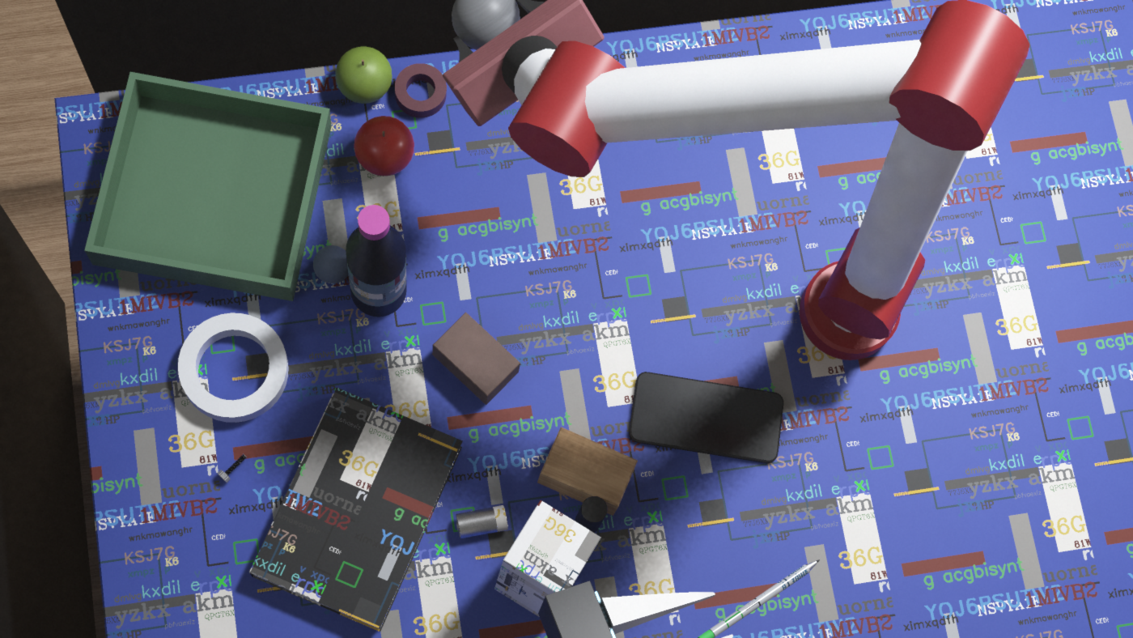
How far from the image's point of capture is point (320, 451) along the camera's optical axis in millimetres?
1883

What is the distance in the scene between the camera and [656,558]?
1.91 m

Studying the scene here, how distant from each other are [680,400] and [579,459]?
5.63 inches

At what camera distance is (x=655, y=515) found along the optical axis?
6.310 feet

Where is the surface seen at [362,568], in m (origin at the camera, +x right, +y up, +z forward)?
(-0.207, -0.253, 1.853)

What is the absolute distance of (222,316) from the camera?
1921mm

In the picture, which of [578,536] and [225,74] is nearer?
[578,536]

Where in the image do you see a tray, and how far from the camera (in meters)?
(210, 186), 1.981 meters

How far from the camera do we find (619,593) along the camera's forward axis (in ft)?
6.23

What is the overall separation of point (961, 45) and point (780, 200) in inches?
25.03

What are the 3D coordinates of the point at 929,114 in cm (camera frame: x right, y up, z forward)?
(28.2, 15.9, 142.3)

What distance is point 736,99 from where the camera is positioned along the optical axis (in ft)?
4.88

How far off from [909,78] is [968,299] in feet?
2.14

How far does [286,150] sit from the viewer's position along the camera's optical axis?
1999 millimetres

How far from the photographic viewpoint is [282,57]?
244.8 centimetres

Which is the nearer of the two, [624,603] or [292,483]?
[624,603]

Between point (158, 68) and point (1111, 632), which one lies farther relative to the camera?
point (158, 68)

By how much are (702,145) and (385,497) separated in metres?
0.53

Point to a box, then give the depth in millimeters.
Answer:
(545,558), 1698 millimeters
